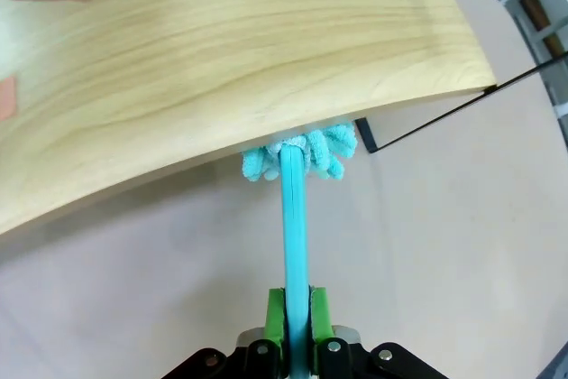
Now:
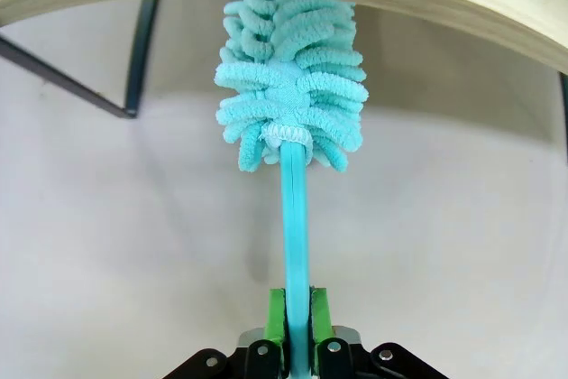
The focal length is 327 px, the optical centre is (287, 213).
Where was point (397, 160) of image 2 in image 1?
[156, 248]
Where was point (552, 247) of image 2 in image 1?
[379, 242]
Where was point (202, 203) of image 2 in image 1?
[43, 334]
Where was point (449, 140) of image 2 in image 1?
[199, 206]
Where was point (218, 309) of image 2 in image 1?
out of view
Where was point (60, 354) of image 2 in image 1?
out of view
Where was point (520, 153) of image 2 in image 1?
hidden
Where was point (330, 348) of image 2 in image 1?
on the gripper
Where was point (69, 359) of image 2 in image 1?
out of view
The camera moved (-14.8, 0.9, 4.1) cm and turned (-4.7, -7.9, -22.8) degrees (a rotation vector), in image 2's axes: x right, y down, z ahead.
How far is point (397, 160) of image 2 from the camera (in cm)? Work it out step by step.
Same point in image 1: (156, 248)
Lens distortion: too large to triangulate
Depth by eye ≈ 22.2 cm
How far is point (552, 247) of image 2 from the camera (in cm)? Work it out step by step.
Same point in image 1: (379, 242)
Lens distortion: too large to triangulate
Depth by eye ≈ 24.6 cm
